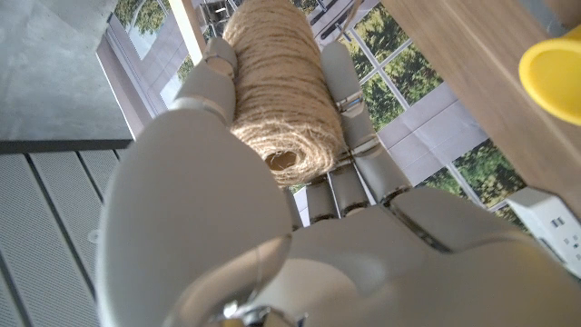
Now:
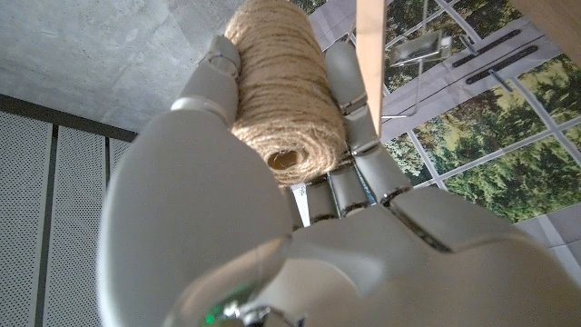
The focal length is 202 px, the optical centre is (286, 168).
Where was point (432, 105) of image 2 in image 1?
hidden
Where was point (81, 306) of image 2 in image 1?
[66, 309]
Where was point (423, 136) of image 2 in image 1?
hidden
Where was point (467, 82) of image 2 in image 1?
[322, 38]
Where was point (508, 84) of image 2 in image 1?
[348, 36]
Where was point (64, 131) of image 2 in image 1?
out of view
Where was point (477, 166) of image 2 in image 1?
hidden
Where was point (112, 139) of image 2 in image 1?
[32, 154]
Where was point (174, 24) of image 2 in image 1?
[47, 11]
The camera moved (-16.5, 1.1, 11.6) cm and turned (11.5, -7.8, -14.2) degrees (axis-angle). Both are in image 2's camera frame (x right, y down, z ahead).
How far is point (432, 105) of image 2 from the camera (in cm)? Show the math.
In image 1: hidden, so can't triangulate
Depth ≈ 46.1 cm
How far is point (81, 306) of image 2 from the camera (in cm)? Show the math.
In image 1: (66, 309)
Lens distortion: small, but non-square pixels can throw off triangulation
Depth ≈ 79.5 cm
